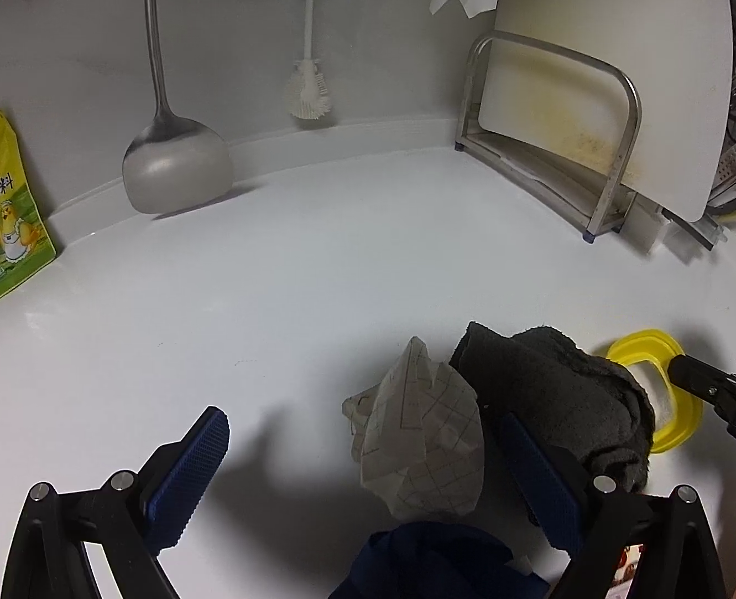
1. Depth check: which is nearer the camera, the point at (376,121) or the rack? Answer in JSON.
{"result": "rack"}
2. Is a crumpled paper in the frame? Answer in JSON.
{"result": true}
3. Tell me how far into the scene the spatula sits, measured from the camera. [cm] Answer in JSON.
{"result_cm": 21.8}
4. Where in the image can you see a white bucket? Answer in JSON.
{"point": null}
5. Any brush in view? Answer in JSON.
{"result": true}
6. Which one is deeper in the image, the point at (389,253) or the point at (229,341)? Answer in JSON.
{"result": "point at (389,253)"}
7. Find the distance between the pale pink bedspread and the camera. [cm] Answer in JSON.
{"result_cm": null}
